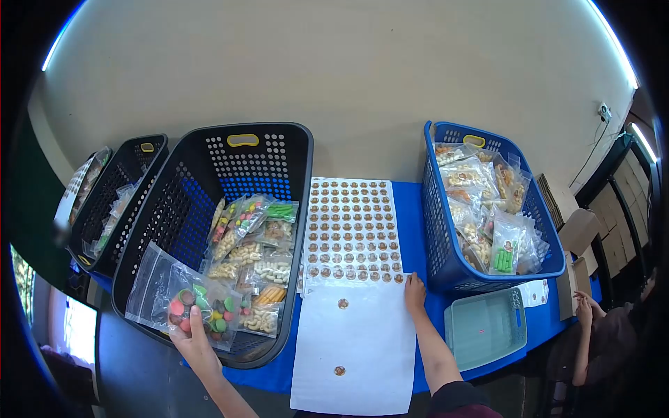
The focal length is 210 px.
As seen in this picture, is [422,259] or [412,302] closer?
[412,302]

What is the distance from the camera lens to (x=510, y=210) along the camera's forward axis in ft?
1.991

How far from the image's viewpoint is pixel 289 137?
0.550 m

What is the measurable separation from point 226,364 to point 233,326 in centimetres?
6.6

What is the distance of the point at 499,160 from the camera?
65.6 cm

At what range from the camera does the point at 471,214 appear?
518 millimetres

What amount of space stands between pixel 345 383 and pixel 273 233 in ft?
1.684

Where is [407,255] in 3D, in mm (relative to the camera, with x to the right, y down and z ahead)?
(235, 149, 694)

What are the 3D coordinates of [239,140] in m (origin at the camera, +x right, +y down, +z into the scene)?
(-0.285, -0.206, 0.544)

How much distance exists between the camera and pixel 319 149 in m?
0.845

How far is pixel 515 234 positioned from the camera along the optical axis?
42.9 centimetres

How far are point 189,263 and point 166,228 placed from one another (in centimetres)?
14.8

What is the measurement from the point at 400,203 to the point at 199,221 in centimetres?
75.6

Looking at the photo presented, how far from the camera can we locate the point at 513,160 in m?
0.611

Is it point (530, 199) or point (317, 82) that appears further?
point (317, 82)

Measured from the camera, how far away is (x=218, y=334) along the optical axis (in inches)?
9.03

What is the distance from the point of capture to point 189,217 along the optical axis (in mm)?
574

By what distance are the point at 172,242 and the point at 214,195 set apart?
0.828ft

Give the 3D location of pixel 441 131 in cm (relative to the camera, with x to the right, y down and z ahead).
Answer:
(36.3, -28.6, 65.4)

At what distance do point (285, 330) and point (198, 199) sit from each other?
573mm
